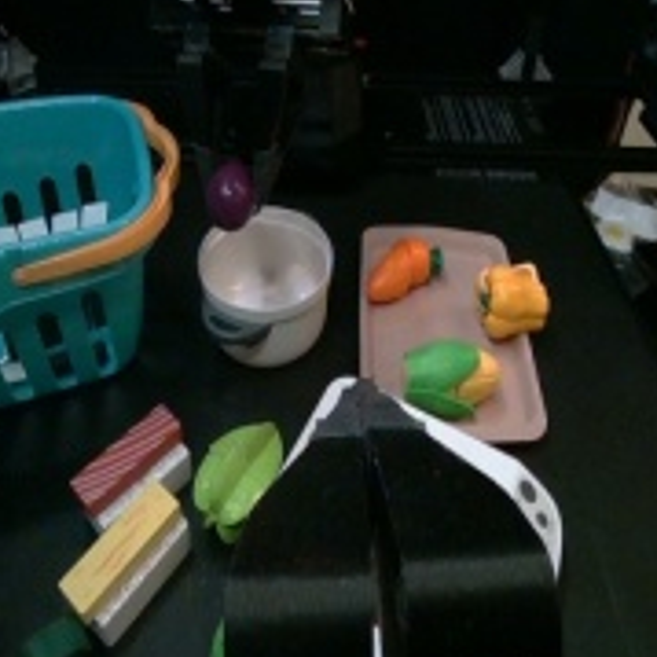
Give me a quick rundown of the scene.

A dark tabletop holds toy food, a teal basket with an orange handle, a whitish pot and a pinkish tray with a toy carrot, corn and pepper on it. Another gripper at the back is holding a purple toy vegetable by the pot. A black gripper is in the foreground, with a green starfruit-like toy and two blocks to its left.

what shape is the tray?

It's a rectangle with rounded corners.

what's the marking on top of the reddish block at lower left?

light diagonal stripes

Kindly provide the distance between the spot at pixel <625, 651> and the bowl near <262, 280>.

39.5 centimetres

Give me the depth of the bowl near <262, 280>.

59.3 centimetres

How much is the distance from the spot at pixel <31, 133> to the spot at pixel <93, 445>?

25.5 centimetres

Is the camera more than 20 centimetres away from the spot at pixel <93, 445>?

yes

